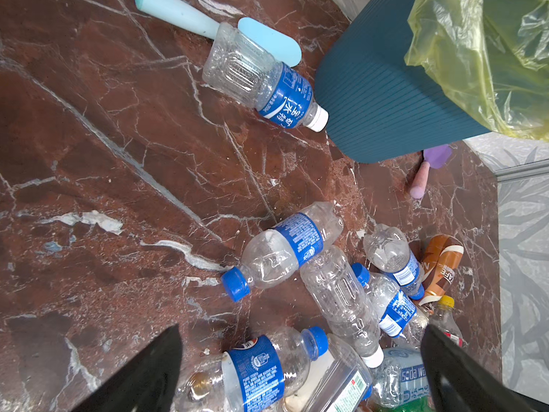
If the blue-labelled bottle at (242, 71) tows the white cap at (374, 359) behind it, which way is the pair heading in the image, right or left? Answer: left
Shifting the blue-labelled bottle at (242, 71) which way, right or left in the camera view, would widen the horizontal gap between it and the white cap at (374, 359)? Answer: left
